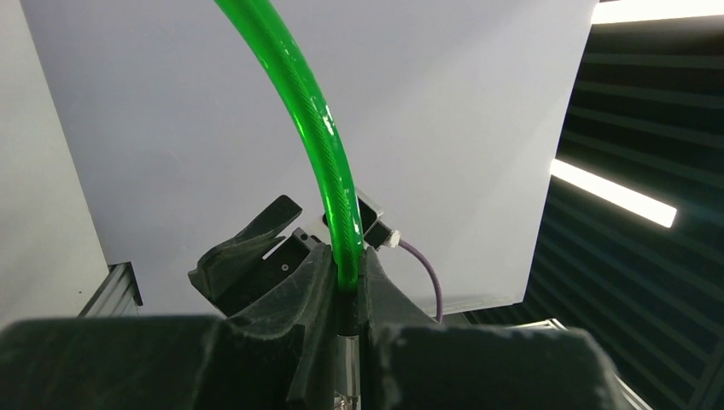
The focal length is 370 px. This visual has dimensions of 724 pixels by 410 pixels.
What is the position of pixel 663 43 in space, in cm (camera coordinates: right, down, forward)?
(107.7, -58.6, 129.4)

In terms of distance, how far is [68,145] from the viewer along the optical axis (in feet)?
1.812

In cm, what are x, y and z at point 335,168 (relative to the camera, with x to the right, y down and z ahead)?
(-0.7, -1.3, 11.4)

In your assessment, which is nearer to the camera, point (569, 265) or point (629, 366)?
point (629, 366)

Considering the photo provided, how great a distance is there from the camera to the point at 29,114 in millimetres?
441

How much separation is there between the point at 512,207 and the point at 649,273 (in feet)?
3.945

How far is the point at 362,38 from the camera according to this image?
1.966 feet

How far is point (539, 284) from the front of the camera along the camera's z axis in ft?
7.369

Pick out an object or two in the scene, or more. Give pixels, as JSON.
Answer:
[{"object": "green cable", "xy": [329, 162]}]

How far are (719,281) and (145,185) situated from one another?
6.108 feet

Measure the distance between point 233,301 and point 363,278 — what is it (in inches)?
7.84

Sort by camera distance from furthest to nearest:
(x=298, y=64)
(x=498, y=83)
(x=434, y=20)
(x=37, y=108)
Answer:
(x=498, y=83) > (x=434, y=20) > (x=37, y=108) > (x=298, y=64)

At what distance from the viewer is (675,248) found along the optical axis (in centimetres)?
146.1

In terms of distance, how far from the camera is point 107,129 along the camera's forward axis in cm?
55.8

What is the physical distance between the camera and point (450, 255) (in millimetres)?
852

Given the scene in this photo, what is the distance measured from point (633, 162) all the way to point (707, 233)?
368 millimetres

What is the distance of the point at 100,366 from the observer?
31 millimetres

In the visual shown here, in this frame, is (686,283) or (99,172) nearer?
(99,172)
